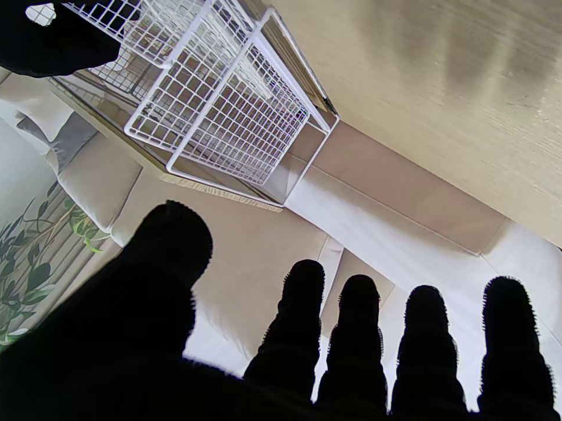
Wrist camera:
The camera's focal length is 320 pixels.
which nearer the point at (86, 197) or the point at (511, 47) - the point at (511, 47)
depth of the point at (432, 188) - 42.9 centimeters
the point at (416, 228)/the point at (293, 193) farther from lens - the point at (293, 193)
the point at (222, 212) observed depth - 56.7 centimeters
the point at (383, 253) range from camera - 45.7 centimeters
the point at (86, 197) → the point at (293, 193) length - 38.2 centimeters
